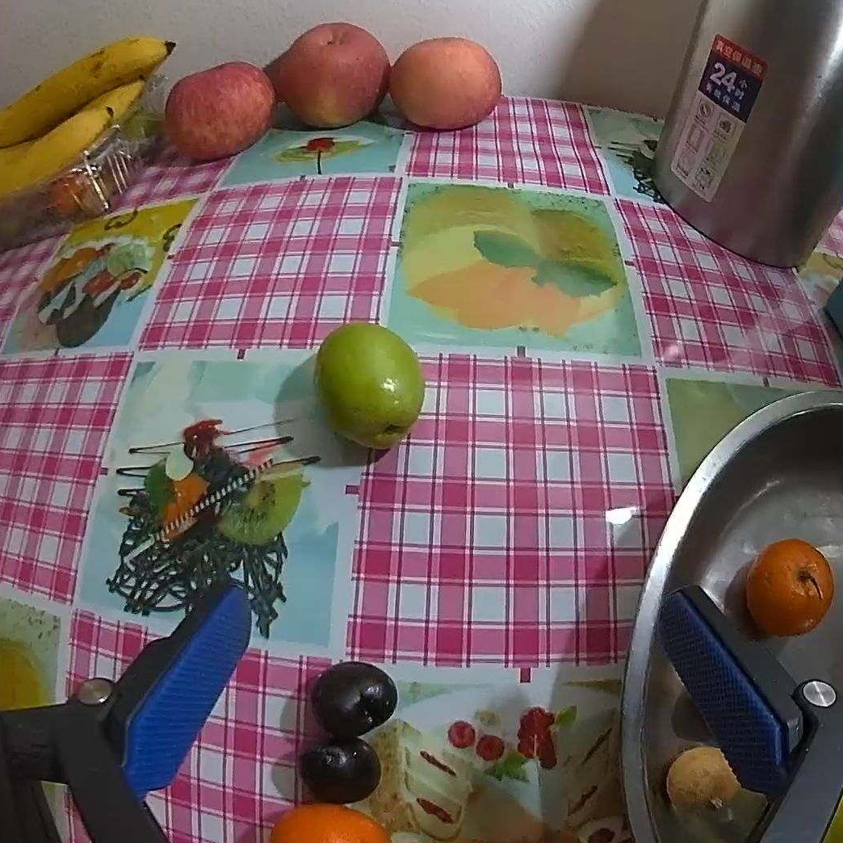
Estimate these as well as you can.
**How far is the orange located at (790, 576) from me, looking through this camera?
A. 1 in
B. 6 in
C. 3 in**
B. 6 in

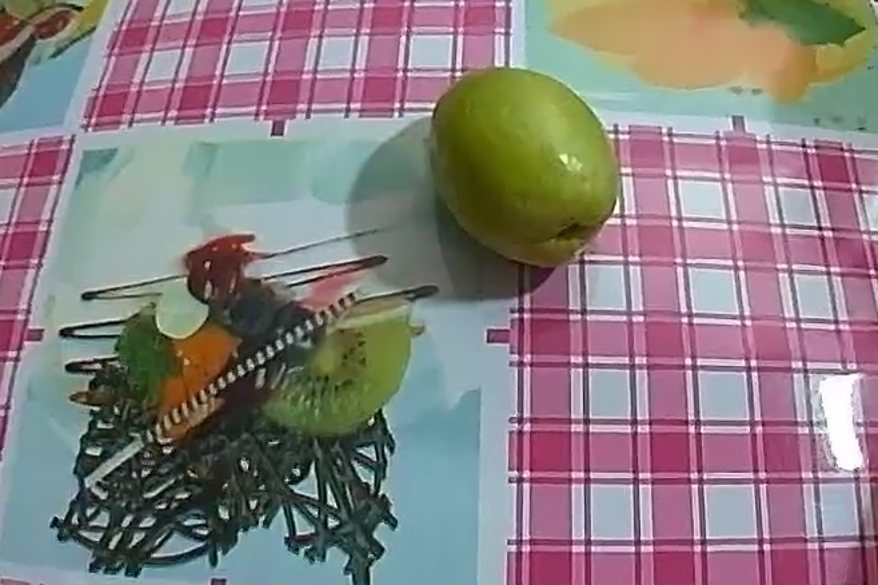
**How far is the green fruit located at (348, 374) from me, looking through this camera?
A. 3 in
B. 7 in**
B. 7 in

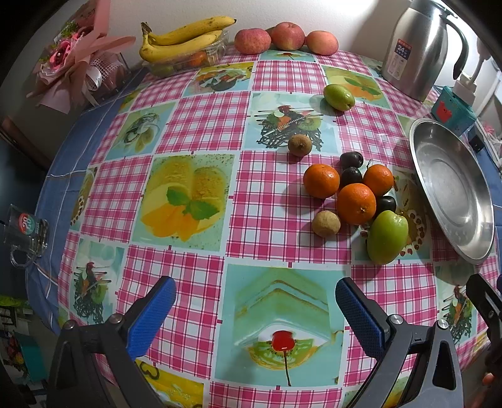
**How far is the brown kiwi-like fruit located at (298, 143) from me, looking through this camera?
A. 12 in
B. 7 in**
B. 7 in

